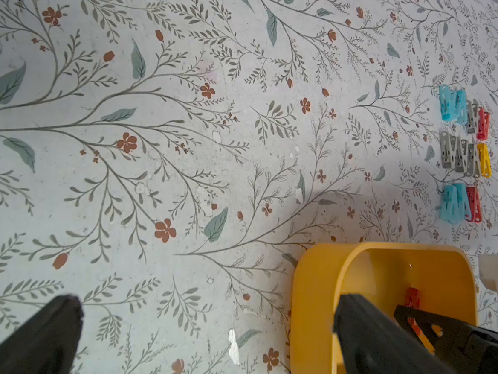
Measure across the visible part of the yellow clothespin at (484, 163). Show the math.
Physical span ≈ 6.1 cm
Endpoints: (482, 143), (486, 177)
Apparent span = √((486 - 482)² + (177 - 143)²) = 34 px
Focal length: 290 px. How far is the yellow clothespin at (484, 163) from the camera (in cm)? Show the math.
Distance = focal length × physical span / apparent span = 290 × 6.1 / 34 = 52.0 cm
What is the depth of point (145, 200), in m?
0.244
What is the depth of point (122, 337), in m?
0.226
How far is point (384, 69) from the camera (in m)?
0.422
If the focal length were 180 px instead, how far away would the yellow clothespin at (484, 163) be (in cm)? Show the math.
Distance = focal length × physical span / apparent span = 180 × 6.1 / 34 = 32.3 cm
